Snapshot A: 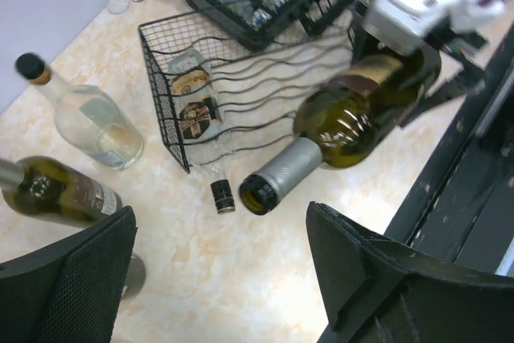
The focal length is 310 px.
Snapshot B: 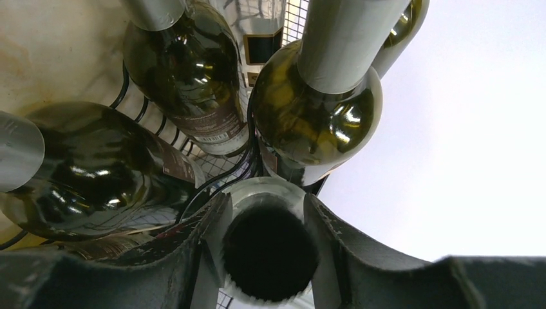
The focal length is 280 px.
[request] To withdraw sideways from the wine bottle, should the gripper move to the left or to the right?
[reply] right
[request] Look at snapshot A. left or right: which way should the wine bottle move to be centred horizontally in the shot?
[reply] left
